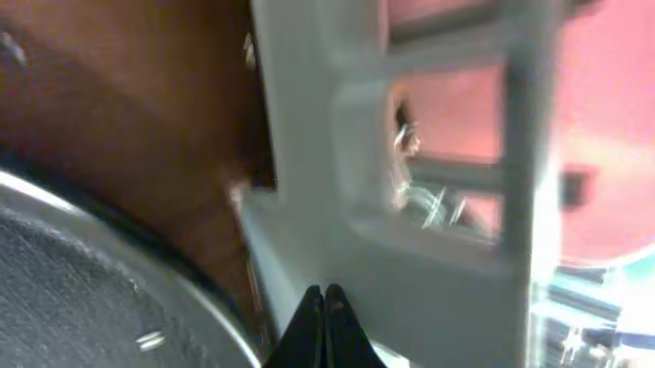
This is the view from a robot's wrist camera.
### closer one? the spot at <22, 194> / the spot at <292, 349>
The spot at <292, 349>, by the look of it.

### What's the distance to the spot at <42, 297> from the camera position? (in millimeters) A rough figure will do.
Depth: 91 mm.

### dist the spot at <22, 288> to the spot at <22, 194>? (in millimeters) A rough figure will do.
The distance is about 26 mm.

